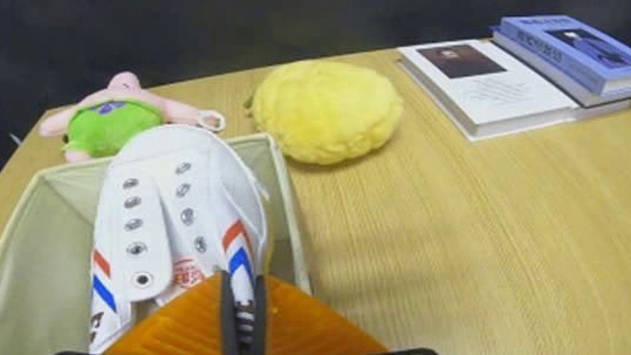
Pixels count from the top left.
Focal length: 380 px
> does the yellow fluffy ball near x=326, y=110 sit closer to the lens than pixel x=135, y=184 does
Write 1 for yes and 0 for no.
0
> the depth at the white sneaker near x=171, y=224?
14.7 cm.
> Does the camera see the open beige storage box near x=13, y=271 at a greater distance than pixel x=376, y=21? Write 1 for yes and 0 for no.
0
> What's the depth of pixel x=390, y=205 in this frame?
38.5 cm.
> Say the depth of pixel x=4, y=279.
17.2 cm.
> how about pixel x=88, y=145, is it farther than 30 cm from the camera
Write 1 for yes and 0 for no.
1
